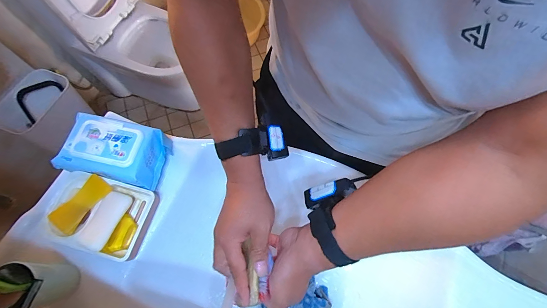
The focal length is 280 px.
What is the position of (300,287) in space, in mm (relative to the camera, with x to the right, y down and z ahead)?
(36, 179, 371)

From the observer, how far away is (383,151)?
1.545 ft

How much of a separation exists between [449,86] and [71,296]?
62.3 cm

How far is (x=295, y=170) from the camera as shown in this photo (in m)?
0.594

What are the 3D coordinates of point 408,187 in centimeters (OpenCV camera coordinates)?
(13.7, 3.4, 27.9)

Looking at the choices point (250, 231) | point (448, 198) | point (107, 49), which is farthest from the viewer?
point (107, 49)

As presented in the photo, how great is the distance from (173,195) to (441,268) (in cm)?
52.2

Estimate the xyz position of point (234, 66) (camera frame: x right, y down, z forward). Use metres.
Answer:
(-0.049, -0.111, 0.350)

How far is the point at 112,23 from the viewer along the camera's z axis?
1210mm

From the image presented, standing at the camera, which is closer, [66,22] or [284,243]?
[284,243]

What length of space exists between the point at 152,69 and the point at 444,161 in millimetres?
1423

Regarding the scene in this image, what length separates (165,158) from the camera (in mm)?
552

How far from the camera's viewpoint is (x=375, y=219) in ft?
0.959

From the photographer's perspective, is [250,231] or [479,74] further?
[250,231]

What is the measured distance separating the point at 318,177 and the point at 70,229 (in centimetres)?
46.9

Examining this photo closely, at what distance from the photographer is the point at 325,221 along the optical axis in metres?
0.340

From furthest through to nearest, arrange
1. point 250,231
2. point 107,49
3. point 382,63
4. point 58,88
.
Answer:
point 107,49, point 58,88, point 250,231, point 382,63

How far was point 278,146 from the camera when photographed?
401mm

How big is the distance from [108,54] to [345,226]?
132.4 centimetres

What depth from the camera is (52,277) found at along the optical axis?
459mm

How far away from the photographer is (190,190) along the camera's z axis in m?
0.580

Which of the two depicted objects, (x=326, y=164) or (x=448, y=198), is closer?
(x=448, y=198)

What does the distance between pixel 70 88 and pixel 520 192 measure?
1236 mm
